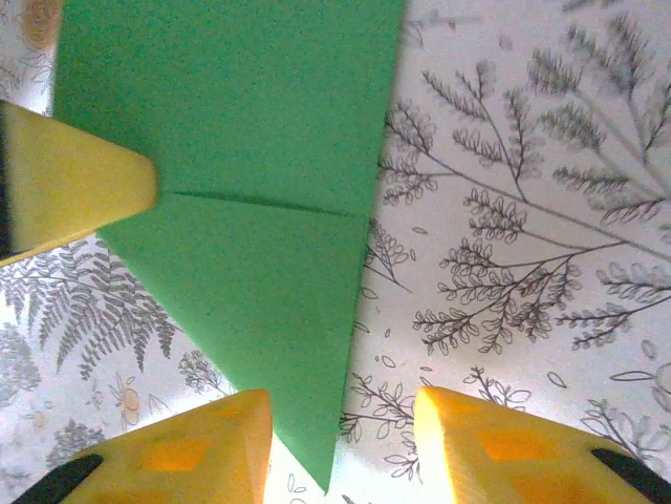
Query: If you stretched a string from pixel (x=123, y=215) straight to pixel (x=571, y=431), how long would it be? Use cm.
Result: ~12.0 cm
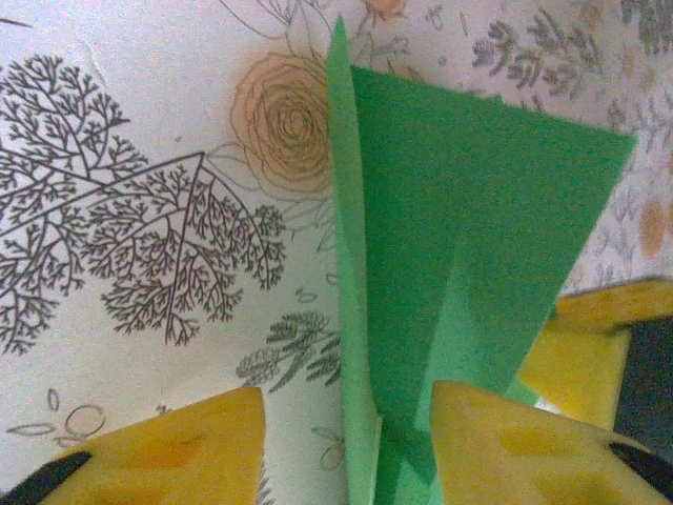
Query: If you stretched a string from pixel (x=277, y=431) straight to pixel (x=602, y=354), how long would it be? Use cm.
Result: ~9.7 cm
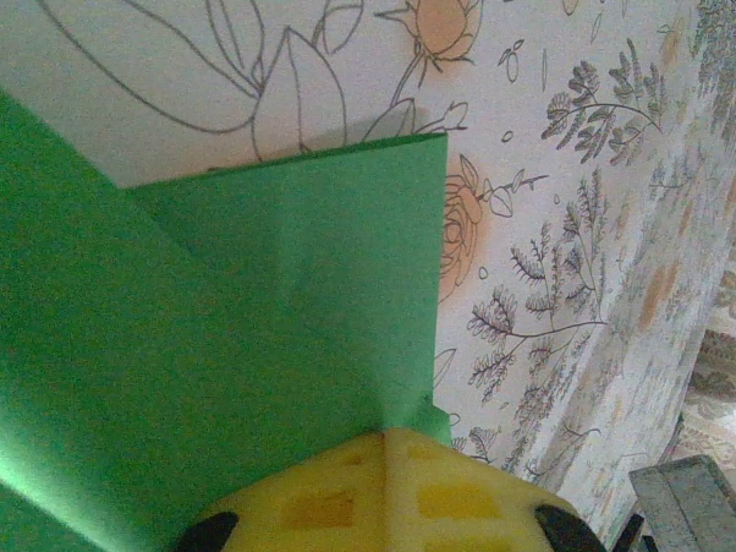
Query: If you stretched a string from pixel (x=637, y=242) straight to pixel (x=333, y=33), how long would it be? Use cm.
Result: ~18.8 cm
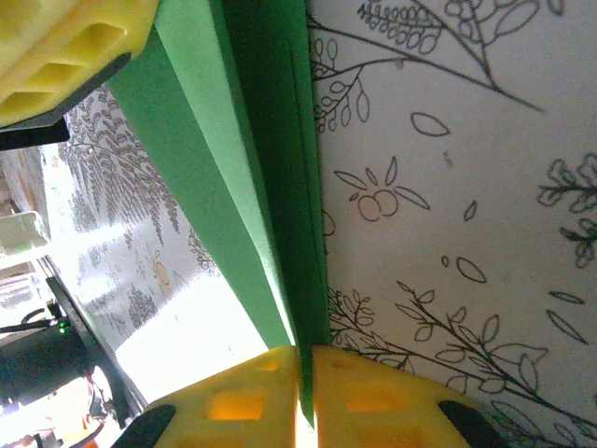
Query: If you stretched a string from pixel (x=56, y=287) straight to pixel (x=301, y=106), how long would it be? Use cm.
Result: ~44.7 cm
